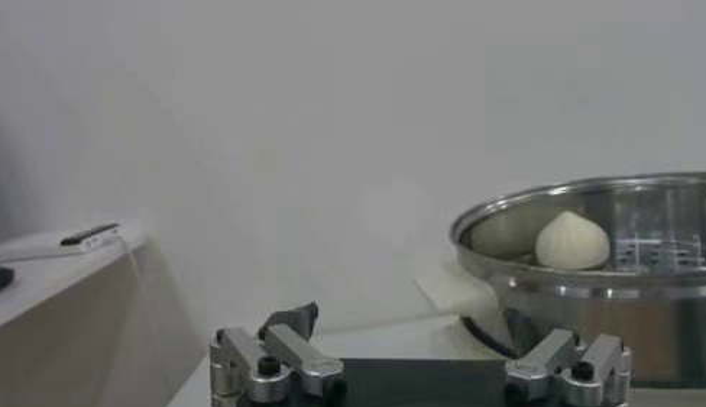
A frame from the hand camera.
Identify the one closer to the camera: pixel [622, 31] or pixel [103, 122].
Pixel [622, 31]
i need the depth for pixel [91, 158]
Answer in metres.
0.753 meters
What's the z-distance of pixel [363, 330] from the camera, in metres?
0.743 meters
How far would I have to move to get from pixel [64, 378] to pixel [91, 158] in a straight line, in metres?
0.381 meters
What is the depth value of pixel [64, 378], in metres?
0.838 meters
